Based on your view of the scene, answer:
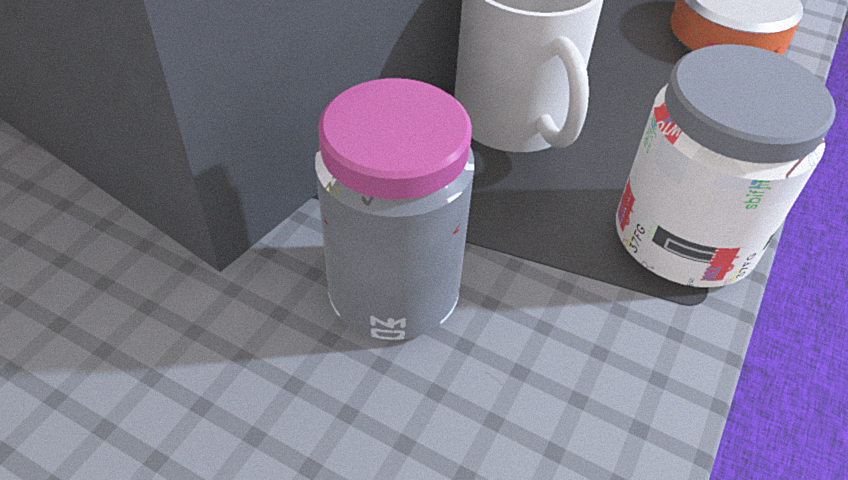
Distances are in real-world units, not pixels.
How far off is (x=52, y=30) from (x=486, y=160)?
240 millimetres

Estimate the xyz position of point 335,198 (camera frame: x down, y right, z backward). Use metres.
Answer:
(-0.017, -0.035, -0.288)

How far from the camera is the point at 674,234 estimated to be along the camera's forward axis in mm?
356

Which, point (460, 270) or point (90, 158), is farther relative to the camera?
point (90, 158)

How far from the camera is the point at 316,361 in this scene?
1.133 ft

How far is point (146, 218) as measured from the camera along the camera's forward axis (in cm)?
39.7

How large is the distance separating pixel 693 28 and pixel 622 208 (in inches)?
7.80

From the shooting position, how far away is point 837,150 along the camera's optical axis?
1.819m

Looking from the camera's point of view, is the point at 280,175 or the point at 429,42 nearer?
the point at 280,175

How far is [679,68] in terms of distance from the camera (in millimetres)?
336

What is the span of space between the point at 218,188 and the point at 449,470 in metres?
0.168

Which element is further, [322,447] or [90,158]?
[90,158]

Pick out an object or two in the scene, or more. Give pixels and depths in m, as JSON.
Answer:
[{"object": "jar", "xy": [722, 163], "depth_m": 0.319}, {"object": "mug", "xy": [525, 70], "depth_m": 0.403}]

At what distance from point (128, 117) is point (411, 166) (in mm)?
145

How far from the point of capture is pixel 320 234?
39.9 centimetres

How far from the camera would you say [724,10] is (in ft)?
1.639

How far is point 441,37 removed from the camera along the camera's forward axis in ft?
1.472

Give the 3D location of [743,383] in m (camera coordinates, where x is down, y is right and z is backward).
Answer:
(0.271, 0.602, -1.363)
